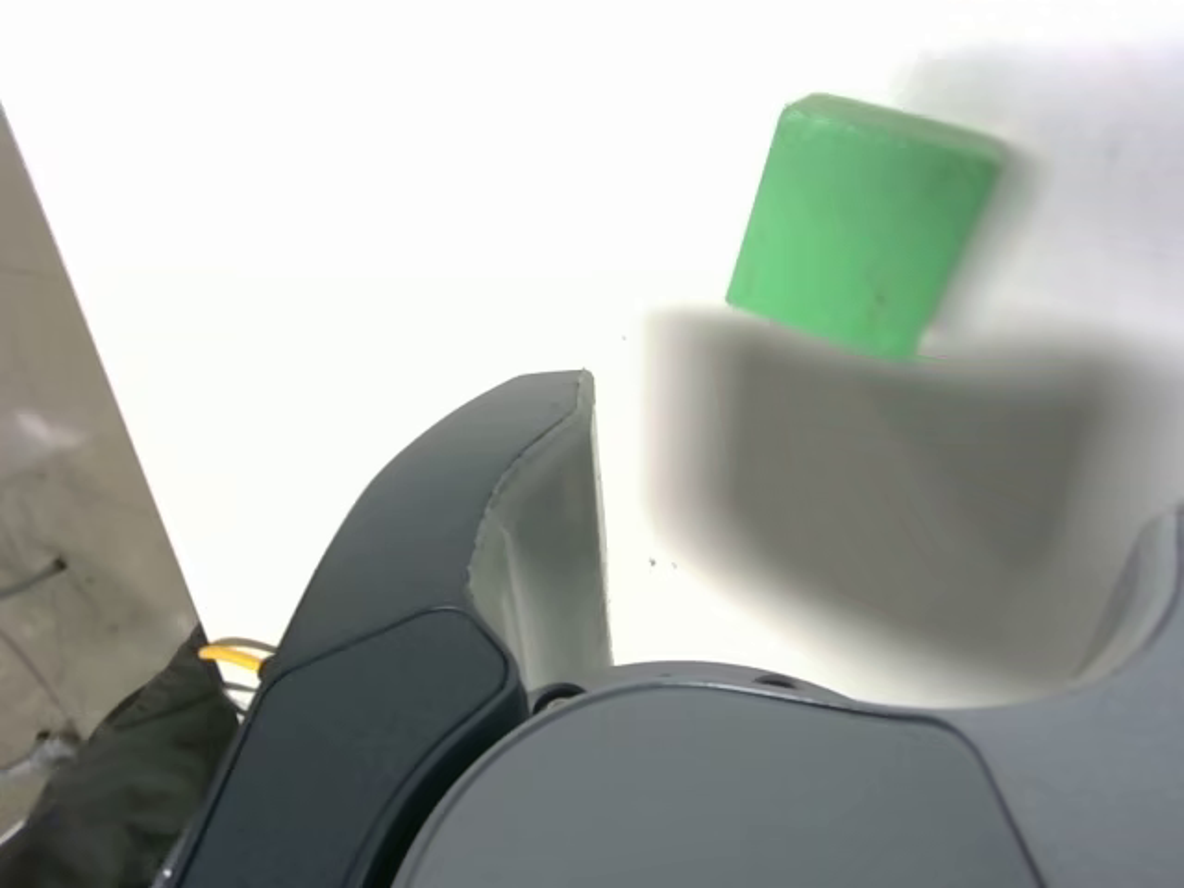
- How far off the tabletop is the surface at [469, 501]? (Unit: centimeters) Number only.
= 12.6
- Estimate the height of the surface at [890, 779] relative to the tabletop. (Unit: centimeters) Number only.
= 14.7
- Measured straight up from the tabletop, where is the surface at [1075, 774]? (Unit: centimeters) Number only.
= 14.2
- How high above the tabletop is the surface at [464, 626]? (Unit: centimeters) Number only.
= 14.2
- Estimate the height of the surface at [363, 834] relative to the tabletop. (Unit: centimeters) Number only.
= 16.3
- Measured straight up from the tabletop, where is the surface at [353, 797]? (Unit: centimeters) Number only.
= 16.0
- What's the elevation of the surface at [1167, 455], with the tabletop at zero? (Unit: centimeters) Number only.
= 0.0
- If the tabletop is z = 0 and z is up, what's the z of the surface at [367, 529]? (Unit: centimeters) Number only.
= 13.3
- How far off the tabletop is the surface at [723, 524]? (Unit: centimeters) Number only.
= 0.0
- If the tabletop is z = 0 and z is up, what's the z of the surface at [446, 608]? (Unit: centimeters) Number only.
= 14.1
